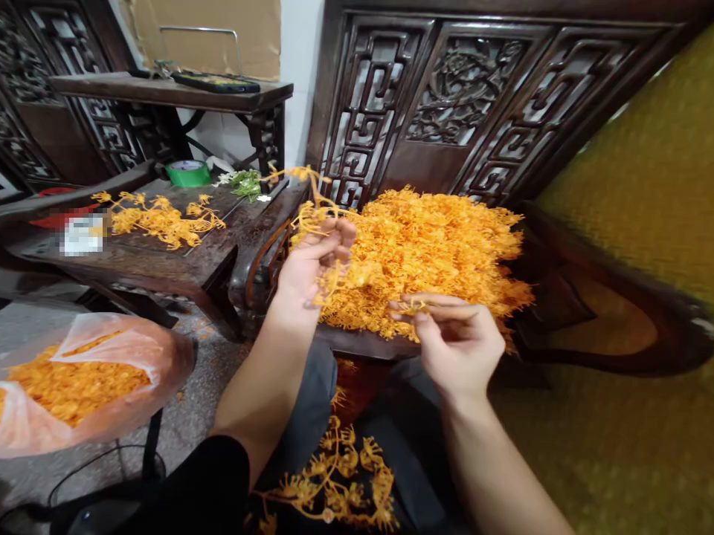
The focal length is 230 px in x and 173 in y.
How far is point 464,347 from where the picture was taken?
24.9 cm

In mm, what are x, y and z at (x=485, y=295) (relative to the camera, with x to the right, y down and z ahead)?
(237, 71, 524)

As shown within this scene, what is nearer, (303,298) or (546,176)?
(303,298)

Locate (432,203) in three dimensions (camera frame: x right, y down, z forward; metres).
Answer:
(0.141, -0.171, 0.517)

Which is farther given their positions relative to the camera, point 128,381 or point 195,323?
point 195,323

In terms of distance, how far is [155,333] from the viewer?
1.550ft

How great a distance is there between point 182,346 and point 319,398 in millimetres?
481

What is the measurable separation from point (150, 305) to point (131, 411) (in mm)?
336

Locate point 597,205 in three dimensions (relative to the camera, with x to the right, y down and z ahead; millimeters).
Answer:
(475, -167, 612)

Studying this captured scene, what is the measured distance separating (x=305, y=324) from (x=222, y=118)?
73.9 centimetres

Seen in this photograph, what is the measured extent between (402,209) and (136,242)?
1.755ft

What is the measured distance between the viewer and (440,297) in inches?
10.98

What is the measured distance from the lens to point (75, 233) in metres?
0.30

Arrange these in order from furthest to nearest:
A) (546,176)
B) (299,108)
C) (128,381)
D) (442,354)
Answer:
(546,176), (299,108), (128,381), (442,354)

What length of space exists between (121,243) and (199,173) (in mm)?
325

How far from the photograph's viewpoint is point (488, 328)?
0.25 metres

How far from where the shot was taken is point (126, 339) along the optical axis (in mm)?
428

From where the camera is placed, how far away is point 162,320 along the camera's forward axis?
61.0 cm

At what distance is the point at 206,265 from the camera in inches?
13.80

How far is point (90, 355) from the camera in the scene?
1.260 feet

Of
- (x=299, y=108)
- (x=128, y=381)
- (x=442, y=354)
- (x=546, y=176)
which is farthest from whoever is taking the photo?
(x=546, y=176)

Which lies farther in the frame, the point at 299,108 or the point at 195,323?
the point at 195,323

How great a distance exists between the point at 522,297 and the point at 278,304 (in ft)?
1.79
